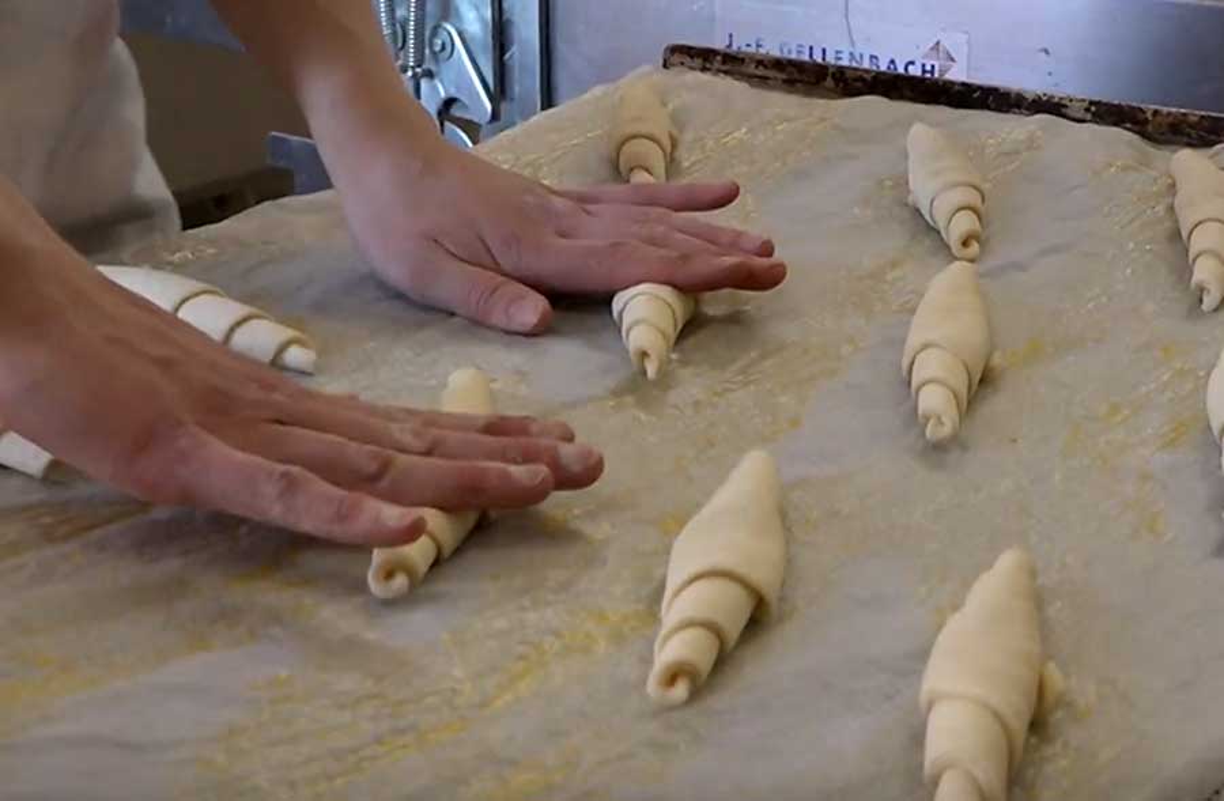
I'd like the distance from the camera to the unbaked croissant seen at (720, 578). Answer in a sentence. The depth is 91.8 cm.
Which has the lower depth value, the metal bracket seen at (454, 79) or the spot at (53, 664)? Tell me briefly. Looks like the spot at (53, 664).
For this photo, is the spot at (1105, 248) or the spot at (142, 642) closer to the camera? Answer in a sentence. That would be the spot at (142, 642).
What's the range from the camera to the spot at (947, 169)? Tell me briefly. Depth: 122.0 cm.
